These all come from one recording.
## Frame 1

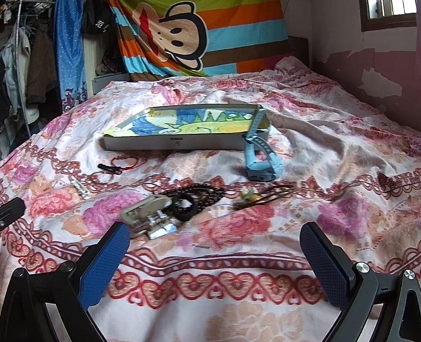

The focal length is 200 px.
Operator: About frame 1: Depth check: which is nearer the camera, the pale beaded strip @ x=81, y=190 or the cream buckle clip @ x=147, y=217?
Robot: the cream buckle clip
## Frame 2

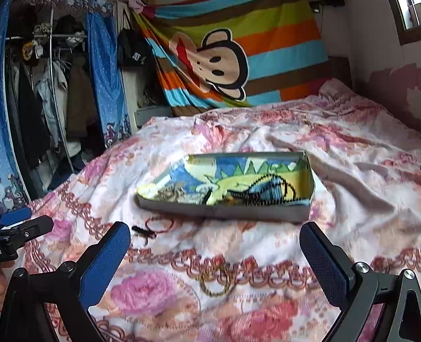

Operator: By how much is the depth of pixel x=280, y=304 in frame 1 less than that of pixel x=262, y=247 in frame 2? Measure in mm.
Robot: 152 mm
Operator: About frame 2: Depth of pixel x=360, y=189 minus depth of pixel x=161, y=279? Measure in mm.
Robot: 56 mm
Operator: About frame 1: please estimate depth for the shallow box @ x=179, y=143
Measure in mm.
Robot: 367 mm
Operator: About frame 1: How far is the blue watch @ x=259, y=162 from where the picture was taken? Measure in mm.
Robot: 314 mm
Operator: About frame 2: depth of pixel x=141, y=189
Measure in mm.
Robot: 434 mm
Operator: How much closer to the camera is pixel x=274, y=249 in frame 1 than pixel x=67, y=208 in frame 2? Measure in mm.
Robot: 240 mm
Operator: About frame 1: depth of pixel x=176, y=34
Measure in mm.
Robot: 1440 mm
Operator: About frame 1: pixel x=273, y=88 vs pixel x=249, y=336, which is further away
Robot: pixel x=273, y=88
